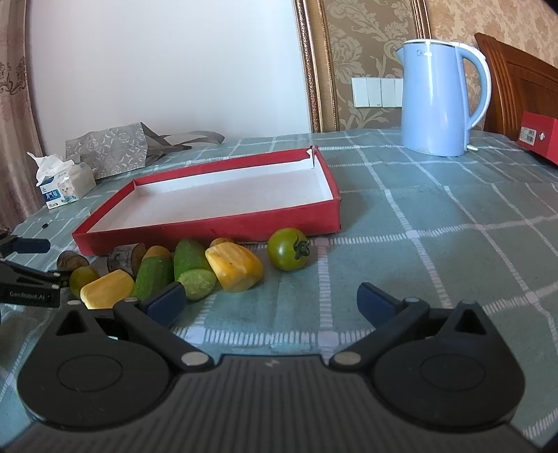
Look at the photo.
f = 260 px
Operator: What is the distance between the red box at (x=241, y=199) and the green tomato at (x=287, y=246), measured point to point?
Robot: As the crow flies, the red box at (x=241, y=199) to the green tomato at (x=287, y=246) is 159 mm.
Operator: From this photo, how wide is the green tomato?
Robot: From the image, the width of the green tomato is estimated at 33 mm.
Operator: Need the farther of the red box at (x=241, y=199) and the green tomato from the camera.
Robot: As for the red box at (x=241, y=199) and the green tomato, the farther away is the red box.
